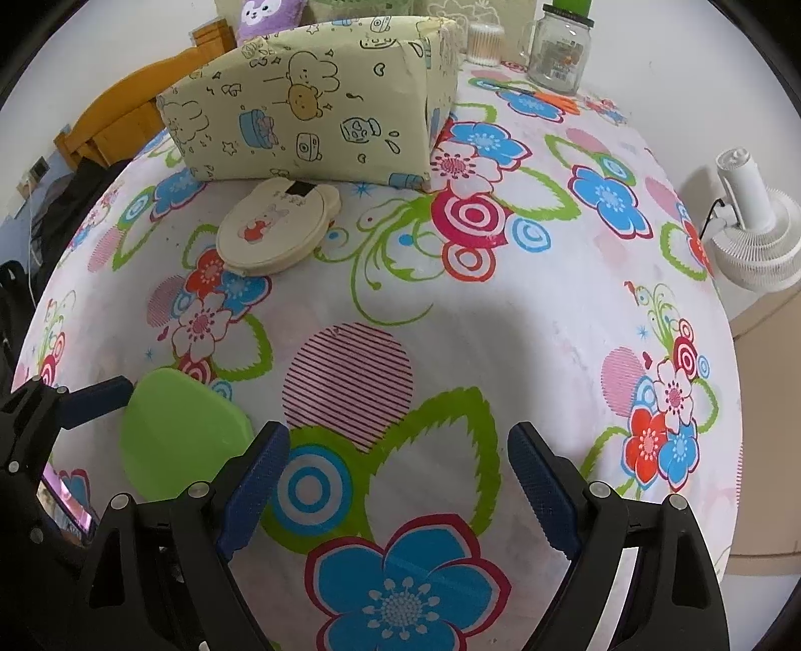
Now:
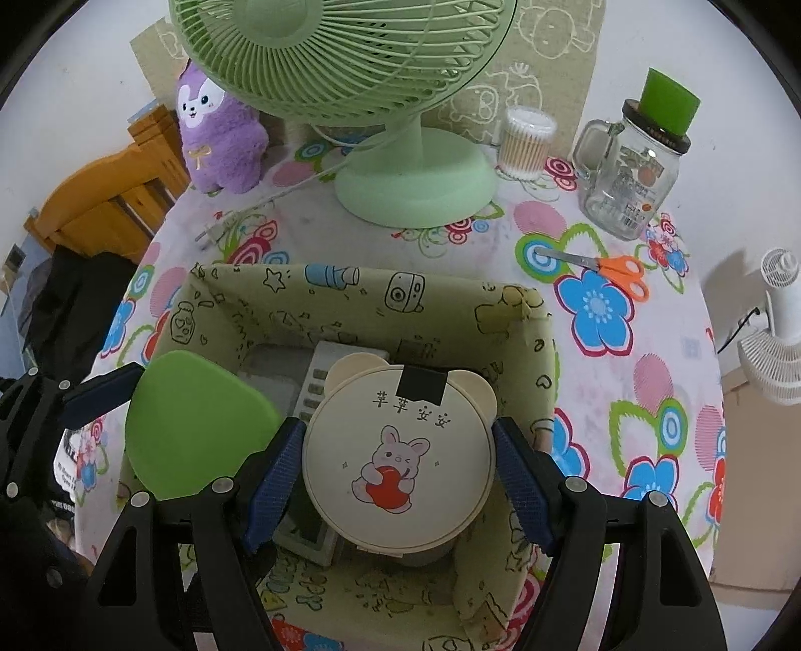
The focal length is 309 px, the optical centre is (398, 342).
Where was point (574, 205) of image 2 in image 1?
[521, 76]
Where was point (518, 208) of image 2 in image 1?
[475, 70]
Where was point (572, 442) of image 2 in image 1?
[511, 138]
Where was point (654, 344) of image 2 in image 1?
[586, 129]
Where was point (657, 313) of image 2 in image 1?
[588, 121]
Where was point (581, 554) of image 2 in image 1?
on the gripper
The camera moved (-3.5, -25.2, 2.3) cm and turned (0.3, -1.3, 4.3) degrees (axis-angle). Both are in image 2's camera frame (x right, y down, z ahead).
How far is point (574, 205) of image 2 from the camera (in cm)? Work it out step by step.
In image 1: (521, 76)
Lens distortion: too large to triangulate
Depth by eye ≈ 27.4 cm
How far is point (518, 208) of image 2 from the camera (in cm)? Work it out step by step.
In image 1: (475, 70)
Lens distortion: too large to triangulate
Depth by eye ≈ 27.3 cm
